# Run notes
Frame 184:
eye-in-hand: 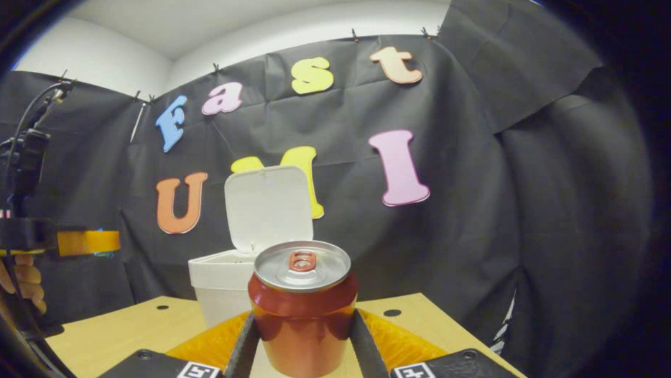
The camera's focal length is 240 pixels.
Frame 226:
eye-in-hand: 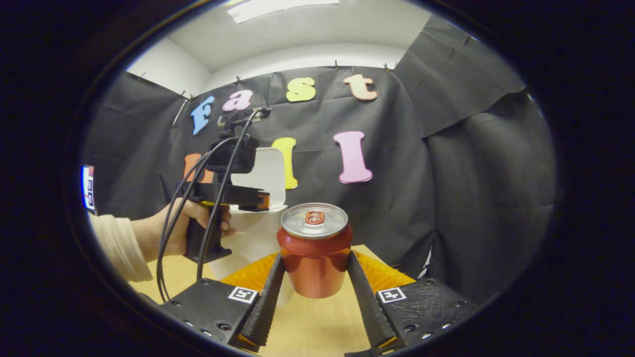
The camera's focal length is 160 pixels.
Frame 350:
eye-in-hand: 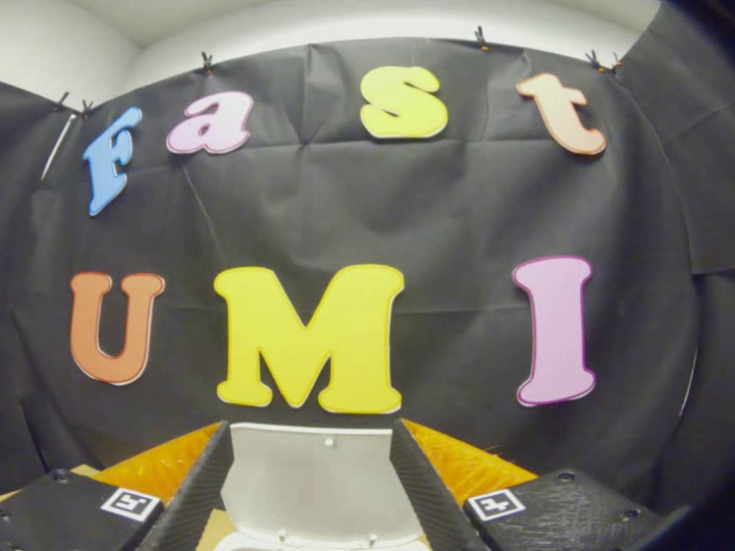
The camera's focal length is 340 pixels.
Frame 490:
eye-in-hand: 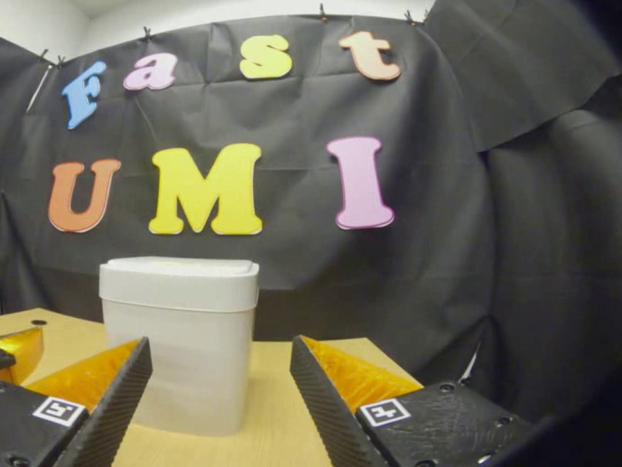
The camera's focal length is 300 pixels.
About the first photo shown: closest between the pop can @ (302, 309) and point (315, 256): the pop can @ (302, 309)
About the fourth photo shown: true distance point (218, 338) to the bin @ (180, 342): 4.7 centimetres
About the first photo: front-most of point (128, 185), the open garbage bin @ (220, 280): the open garbage bin @ (220, 280)
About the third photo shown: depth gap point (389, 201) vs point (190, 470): 52.9 centimetres
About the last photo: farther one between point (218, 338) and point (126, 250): point (126, 250)
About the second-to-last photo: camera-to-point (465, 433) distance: 51.8 centimetres
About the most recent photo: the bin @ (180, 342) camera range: 28.8 centimetres
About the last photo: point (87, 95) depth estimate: 80.1 centimetres
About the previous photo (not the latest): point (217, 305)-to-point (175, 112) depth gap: 10.4 centimetres
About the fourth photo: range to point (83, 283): 73.3 centimetres
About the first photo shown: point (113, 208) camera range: 77.4 centimetres
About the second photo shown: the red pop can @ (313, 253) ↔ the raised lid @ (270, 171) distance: 39.4 centimetres
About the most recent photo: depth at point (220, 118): 85.2 centimetres
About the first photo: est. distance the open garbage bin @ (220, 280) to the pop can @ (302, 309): 24.9 centimetres
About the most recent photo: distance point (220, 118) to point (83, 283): 80.3 centimetres
